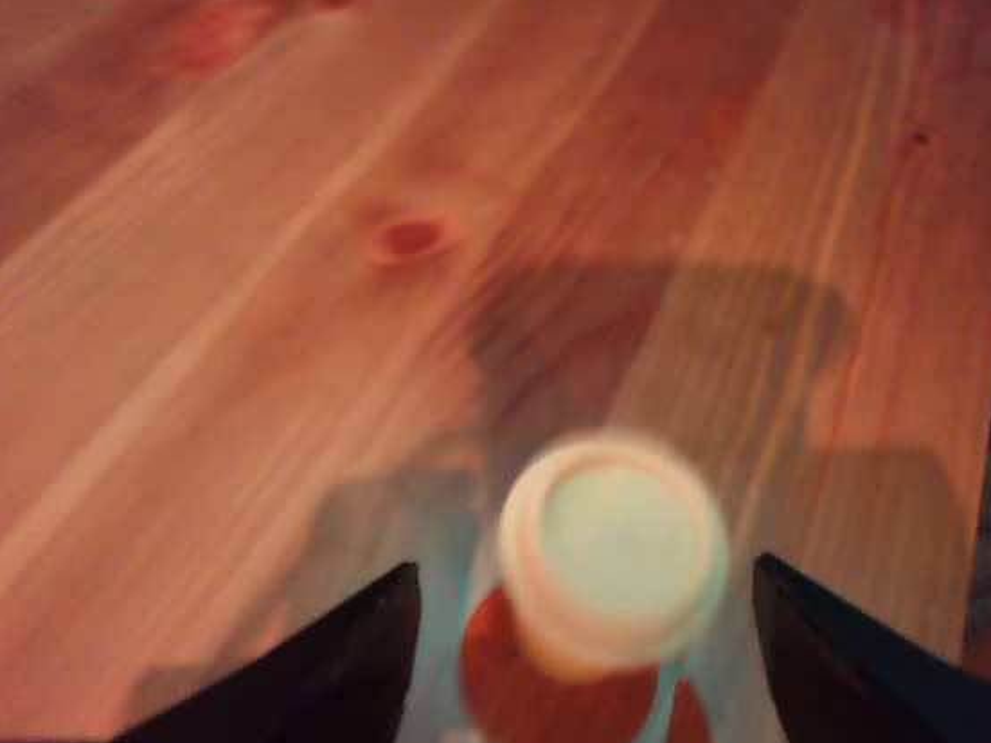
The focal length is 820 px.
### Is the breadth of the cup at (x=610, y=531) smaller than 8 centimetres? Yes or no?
Yes.

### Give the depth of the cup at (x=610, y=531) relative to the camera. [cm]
Its depth is about 12.6 centimetres.

